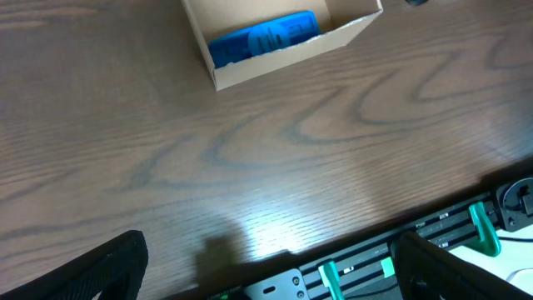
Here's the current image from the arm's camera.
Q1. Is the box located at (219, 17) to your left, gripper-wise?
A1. yes

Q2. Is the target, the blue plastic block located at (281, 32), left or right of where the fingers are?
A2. right

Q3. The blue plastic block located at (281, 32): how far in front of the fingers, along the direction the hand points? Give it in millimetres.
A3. 302 mm

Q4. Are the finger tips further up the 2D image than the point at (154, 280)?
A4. yes

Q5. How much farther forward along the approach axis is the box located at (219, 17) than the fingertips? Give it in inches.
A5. 13 in

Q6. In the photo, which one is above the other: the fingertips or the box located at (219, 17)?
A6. the box located at (219, 17)

